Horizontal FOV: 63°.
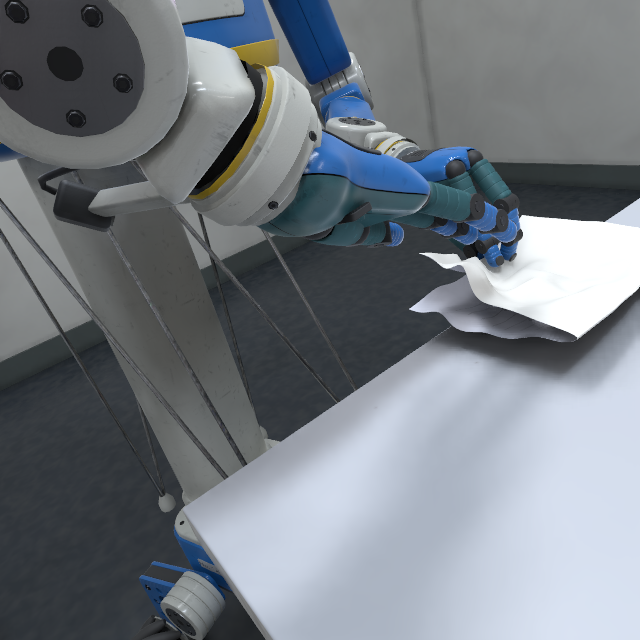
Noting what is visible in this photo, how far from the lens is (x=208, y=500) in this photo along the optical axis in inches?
12.64

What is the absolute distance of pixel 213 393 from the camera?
2.640 ft

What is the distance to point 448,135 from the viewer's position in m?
3.324

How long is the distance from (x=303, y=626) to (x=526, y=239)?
1.325 ft

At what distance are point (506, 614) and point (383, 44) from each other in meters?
3.294

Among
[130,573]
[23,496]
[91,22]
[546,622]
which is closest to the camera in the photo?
[91,22]

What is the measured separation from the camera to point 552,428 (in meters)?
0.305

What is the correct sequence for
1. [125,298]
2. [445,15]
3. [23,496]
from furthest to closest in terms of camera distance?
[445,15]
[23,496]
[125,298]

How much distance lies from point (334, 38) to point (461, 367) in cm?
59.1

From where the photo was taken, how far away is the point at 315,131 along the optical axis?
7.83 inches

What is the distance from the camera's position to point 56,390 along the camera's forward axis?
2165mm

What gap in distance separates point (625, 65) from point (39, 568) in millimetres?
2951

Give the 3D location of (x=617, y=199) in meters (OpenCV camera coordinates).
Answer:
(1.440, -0.583, 2.507)

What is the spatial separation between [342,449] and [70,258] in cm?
50.4

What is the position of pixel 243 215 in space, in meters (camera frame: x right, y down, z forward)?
(-0.030, -0.040, 0.201)

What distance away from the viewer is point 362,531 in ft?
0.899

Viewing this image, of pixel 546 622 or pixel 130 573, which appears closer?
pixel 546 622

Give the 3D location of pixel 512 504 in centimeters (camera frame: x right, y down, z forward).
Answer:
(9.9, 9.5, 26.7)

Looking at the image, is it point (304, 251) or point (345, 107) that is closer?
point (345, 107)

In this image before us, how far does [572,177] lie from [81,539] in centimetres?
278.4

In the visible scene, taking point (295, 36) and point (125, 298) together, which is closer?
point (125, 298)

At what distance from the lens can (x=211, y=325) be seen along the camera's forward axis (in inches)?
31.28

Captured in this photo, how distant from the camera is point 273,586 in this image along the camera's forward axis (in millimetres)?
258
